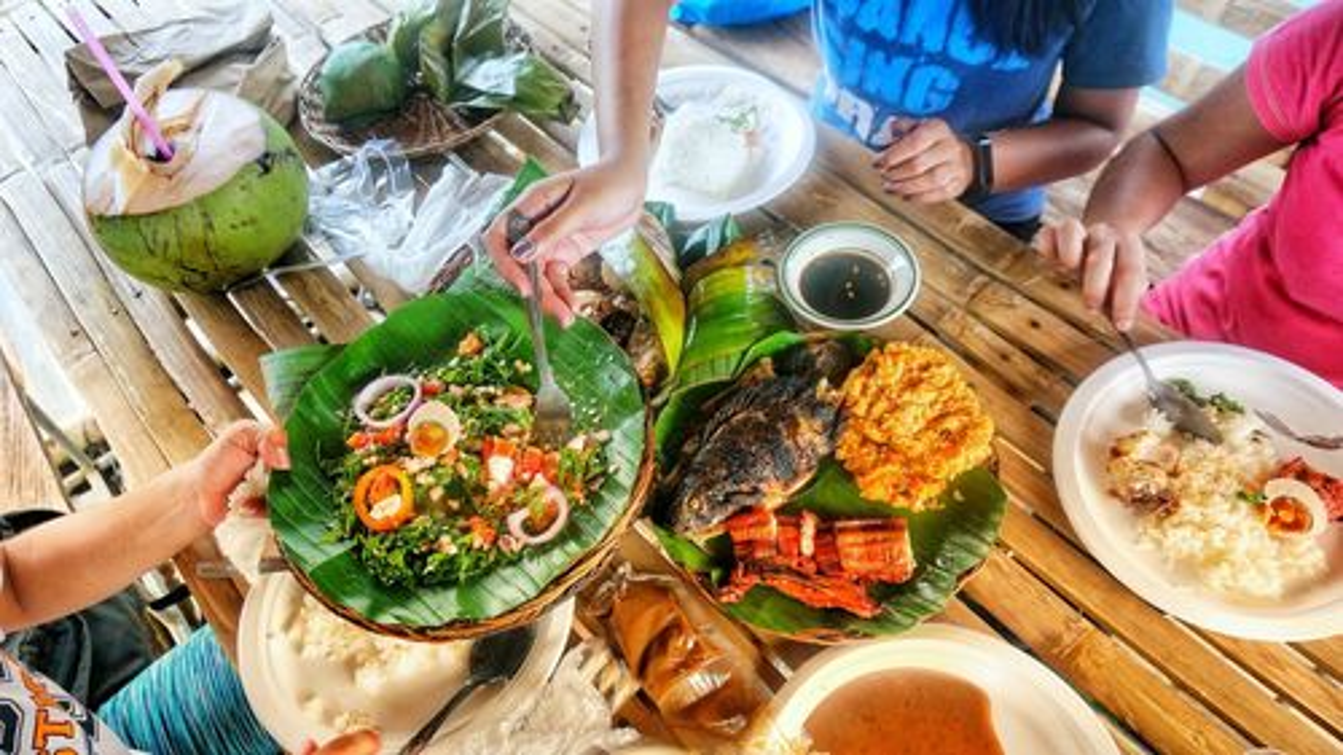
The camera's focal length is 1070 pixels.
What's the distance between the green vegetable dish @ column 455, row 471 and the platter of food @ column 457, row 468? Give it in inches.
0.1 inches.
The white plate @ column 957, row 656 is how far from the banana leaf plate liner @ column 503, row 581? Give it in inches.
13.1 inches.
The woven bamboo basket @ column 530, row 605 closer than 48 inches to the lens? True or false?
True.
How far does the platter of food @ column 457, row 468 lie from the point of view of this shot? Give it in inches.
32.6 inches.
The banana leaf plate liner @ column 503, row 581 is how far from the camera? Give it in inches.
29.9 inches.
